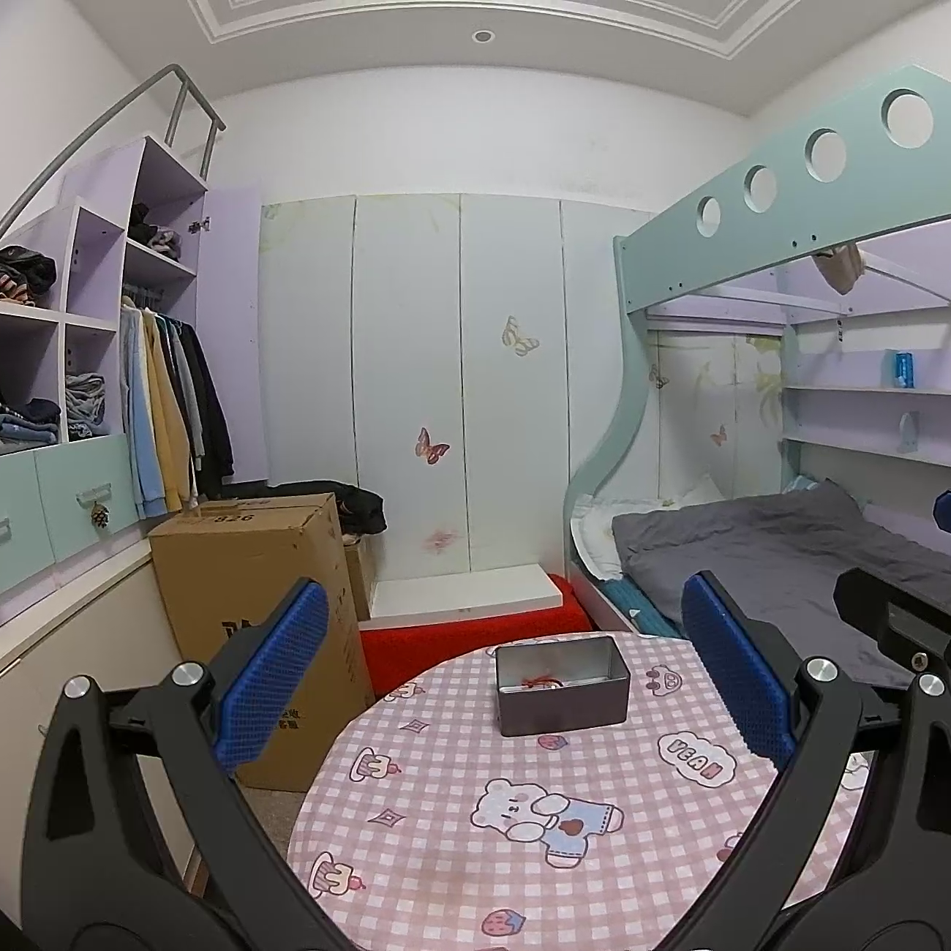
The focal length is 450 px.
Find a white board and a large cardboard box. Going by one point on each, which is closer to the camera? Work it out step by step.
White board: at (512, 272), depth ~ 160.6 cm
Large cardboard box: at (228, 562), depth ~ 84.4 cm
Comparison: 84.4 < 160.6
Closer to the camera: large cardboard box
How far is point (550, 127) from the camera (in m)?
1.58
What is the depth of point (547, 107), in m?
1.56
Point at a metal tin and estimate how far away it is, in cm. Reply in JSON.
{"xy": [561, 691], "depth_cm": 42.1}
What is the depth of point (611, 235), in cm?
166.0
